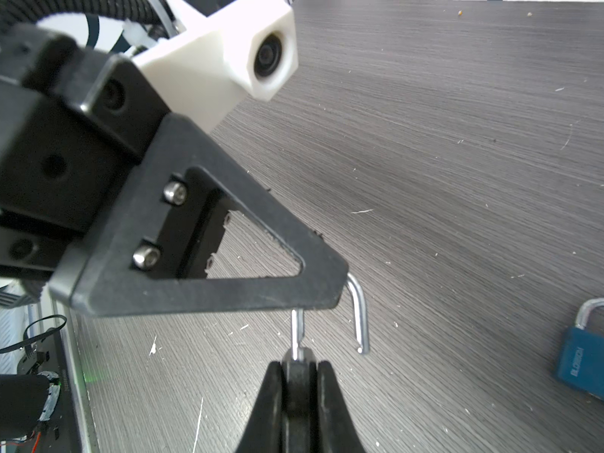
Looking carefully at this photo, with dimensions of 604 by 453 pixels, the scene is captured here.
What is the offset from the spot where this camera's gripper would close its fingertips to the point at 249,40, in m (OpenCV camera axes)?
(-0.018, -0.120, 0.007)

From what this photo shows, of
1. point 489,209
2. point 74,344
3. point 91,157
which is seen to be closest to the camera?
point 91,157

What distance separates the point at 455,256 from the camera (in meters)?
0.227

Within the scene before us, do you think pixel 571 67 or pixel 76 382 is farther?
pixel 76 382

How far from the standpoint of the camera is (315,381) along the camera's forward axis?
0.079 meters

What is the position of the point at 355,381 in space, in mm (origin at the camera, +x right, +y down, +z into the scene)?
(45, 122, 213)

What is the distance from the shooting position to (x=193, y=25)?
103 millimetres

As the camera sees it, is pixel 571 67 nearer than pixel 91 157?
No

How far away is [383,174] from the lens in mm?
291

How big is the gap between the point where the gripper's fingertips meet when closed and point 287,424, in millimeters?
30

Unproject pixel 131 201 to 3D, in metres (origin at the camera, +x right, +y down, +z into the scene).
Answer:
(-0.050, -0.007, 0.073)

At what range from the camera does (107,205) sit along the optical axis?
73 mm

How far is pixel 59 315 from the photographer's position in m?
0.376

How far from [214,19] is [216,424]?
293 mm

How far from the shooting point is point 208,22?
0.097m

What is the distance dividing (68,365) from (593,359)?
544 millimetres

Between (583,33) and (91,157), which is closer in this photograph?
(91,157)

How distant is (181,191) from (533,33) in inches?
16.75

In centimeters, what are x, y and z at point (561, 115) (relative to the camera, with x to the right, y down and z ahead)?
(24.9, -9.9, 24.7)

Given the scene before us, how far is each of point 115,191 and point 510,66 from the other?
0.397 meters

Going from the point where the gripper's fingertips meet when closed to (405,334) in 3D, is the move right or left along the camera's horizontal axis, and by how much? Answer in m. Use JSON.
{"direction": "right", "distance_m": 0.090}

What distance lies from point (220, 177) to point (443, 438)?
8.78 inches

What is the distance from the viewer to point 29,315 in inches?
16.50

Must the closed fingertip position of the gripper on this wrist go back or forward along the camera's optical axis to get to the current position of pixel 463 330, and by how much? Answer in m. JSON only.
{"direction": "forward", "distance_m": 0.108}

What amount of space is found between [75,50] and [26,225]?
0.045 metres

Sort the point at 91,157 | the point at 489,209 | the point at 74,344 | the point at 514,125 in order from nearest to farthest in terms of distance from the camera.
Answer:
the point at 91,157 < the point at 489,209 < the point at 514,125 < the point at 74,344

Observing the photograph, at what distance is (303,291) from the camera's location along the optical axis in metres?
0.081
